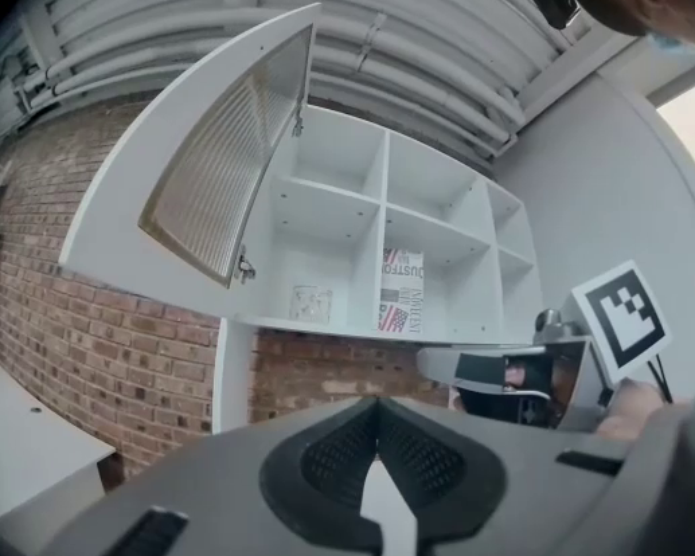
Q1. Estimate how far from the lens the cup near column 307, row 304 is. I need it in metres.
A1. Close to 0.606 m.

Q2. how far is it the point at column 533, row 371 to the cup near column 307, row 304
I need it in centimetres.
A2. Estimated: 56.9 cm.

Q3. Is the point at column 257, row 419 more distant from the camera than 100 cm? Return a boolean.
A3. False

